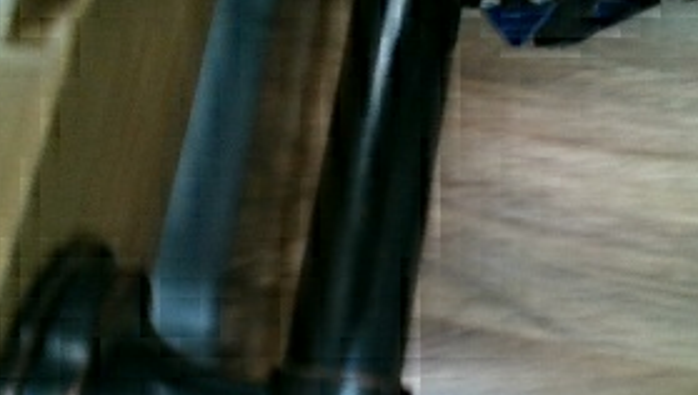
Along the camera's viewing axis, the spot at column 589, row 46 is 9.0 inches out.
From the lens, the spot at column 313, row 38 is about 8.7 inches away.
The vector from the spot at column 306, row 93 to the spot at column 606, row 263 has a length of 3.8 inches.
The spot at column 306, row 93 appears at a camera distance of 8.6 inches.
Measured point to point, the spot at column 313, row 38 and the spot at column 486, row 133 are 2.2 inches apart.
The depth of the spot at column 676, row 356 is 8.2 inches.
